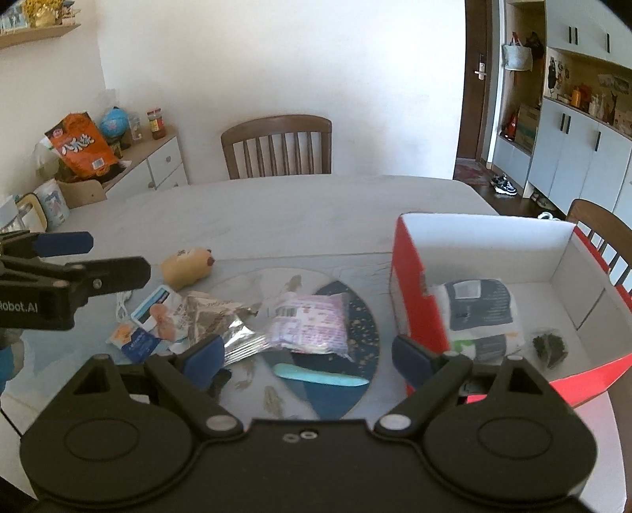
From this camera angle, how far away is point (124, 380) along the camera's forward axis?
2.92 inches

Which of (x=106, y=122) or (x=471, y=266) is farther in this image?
(x=106, y=122)

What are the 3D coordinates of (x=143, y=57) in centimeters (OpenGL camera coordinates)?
(-73.1, 93.8, -89.8)

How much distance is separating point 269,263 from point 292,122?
35.04 inches

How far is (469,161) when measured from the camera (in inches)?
106.08

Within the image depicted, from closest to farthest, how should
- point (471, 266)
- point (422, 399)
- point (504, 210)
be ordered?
1. point (422, 399)
2. point (471, 266)
3. point (504, 210)

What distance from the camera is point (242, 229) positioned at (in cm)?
50.7

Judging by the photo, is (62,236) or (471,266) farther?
(471,266)

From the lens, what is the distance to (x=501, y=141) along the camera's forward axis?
2.28 metres

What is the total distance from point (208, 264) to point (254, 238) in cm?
10.8

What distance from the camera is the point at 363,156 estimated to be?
124.9cm

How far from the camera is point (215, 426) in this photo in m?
0.05

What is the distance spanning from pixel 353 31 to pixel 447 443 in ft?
4.23

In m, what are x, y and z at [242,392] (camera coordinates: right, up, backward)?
(-0.068, -0.127, -0.279)

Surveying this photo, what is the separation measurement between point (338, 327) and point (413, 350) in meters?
0.18

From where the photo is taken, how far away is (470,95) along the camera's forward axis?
7.511ft

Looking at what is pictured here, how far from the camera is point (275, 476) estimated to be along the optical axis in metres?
0.04

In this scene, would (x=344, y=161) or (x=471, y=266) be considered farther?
(x=344, y=161)

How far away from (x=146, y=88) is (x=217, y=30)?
0.42 m

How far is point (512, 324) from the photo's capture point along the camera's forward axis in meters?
0.27

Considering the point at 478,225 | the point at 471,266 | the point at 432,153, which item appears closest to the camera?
the point at 478,225

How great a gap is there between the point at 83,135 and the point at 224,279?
26.62 inches

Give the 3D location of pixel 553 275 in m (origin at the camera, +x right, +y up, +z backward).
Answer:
(0.379, -0.010, -0.338)
